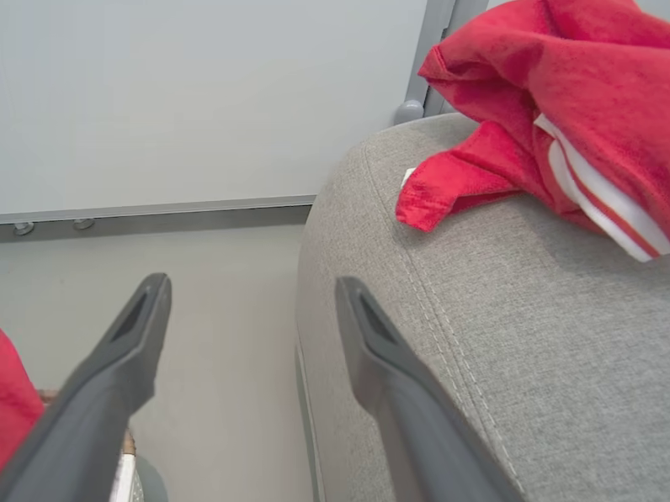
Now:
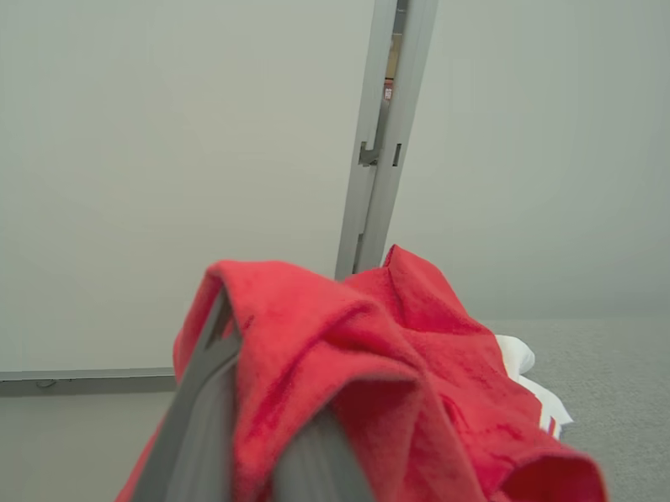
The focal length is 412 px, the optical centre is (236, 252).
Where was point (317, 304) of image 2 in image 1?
moved
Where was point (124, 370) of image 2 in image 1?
[162, 205]
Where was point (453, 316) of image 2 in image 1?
out of view
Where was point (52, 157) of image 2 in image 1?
out of view
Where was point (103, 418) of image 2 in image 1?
[145, 255]
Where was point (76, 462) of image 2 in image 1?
[123, 297]
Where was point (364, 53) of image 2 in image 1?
out of view
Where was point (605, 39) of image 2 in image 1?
out of view
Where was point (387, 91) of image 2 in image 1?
out of view
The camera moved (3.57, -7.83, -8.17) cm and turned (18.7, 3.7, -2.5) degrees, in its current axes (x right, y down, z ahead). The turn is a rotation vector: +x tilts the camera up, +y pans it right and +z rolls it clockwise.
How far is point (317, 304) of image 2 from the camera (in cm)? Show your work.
Match in image 1: it moved, so can't triangulate
Depth by eye: about 8.7 cm
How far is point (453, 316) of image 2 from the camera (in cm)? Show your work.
Match in image 1: out of view, so can't triangulate
Depth by eye: about 29.6 cm
